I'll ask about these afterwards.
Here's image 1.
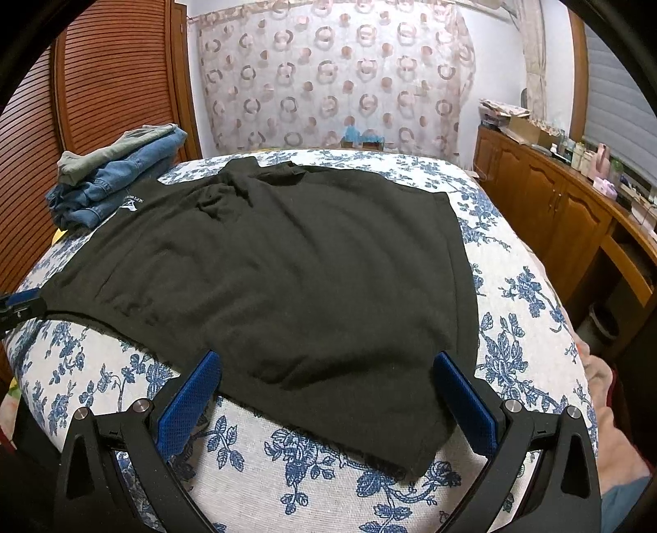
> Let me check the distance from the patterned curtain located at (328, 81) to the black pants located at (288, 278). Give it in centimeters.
208.8 centimeters
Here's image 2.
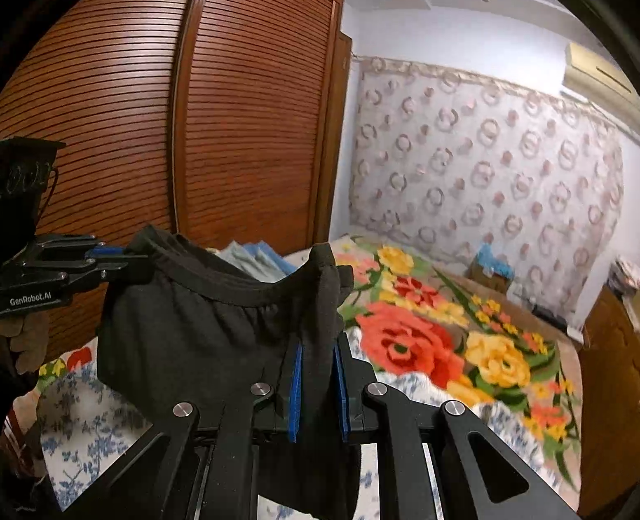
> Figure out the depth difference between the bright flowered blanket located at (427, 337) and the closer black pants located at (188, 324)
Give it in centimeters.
63.9 centimeters
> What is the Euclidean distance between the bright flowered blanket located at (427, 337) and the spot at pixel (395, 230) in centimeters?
140.7 centimeters
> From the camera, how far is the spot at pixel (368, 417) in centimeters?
6.8 centimeters
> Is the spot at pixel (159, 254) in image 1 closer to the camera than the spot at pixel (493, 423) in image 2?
yes
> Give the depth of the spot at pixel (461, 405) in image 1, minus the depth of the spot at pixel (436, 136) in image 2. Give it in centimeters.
-155.0 centimeters
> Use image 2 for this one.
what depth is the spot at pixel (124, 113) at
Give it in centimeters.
48.9 centimeters
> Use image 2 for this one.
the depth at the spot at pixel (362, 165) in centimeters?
209.3 centimeters
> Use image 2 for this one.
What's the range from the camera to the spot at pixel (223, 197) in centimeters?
88.9 centimeters
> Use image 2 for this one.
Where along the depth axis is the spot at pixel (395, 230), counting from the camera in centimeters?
208.3 centimeters
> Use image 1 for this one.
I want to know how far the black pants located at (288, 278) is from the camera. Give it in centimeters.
15.9 centimeters
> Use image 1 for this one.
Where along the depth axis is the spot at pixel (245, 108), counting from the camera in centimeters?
173.9 centimeters
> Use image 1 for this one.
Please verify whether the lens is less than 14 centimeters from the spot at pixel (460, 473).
yes
